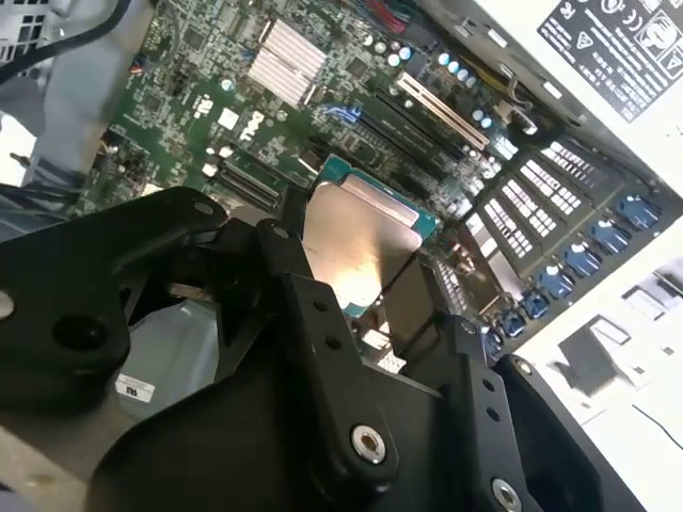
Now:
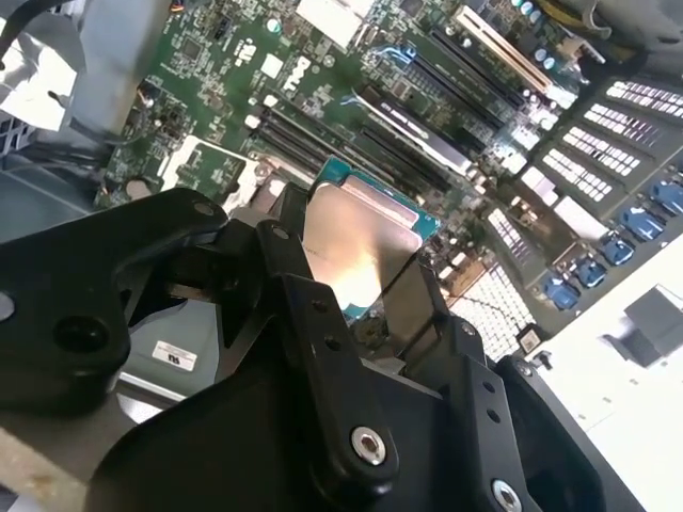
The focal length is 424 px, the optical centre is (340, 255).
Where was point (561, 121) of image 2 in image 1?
[503, 171]
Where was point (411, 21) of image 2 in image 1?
[357, 82]
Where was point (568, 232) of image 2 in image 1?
[494, 284]
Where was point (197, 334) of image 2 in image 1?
[157, 364]
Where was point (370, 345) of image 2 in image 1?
hidden
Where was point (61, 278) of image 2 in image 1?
on the gripper
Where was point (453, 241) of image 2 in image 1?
hidden
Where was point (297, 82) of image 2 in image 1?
[252, 134]
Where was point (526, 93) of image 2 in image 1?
[466, 148]
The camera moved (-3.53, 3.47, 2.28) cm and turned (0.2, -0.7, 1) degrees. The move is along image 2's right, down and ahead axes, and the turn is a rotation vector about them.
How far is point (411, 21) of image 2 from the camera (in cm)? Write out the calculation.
Match in image 1: (357, 82)
Lens distortion: small
With the camera's turn undone = (357, 82) rotated by (-0.2, 0.7, -1) degrees = (359, 83)
Parallax in y = 83 - 21 = 62 px
Pixels from centre = 83 - 255 = -172 px
Depth = (focal length · move down - pixels from centre · move ahead) / parallax = (424 · 3.47 - (-172) · 2.28) / 62 = (1471.28 - (-392.16)) / 62 = 1863.44 / 62 = 30.1 cm
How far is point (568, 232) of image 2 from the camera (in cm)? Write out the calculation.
Match in image 1: (494, 284)
Lens distortion: small
With the camera's turn undone = (494, 284) rotated by (-0.2, 0.7, -1) degrees = (500, 283)
Parallax in x = 500 - 568 = -68 px
Pixels from centre = 500 - 340 = 160 px
Depth = (focal length · move right - pixels from centre · move ahead) / parallax = (424 · (-3.53) - 160 · 2.28) / (-68) = (-1496.72 - 364.8) / (-68) = -1861.52 / (-68) = 27.4 cm
